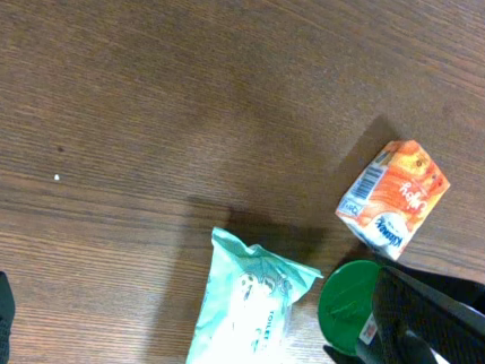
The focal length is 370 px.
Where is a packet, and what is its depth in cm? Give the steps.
Location: (399, 188)
Edges: (361, 240), (427, 152)
Size in pixels = √((427 - 361)² + (240 - 152)²) = 110 px
Actual size ≈ 8.1 cm
Depth = focal length · actual size / size in pixels = 370 · 8.1 / 110 = 27.2 cm
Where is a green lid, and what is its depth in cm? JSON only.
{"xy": [346, 297], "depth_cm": 25.6}
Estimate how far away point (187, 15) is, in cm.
22.4
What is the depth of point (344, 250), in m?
0.286
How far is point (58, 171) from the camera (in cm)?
21.4
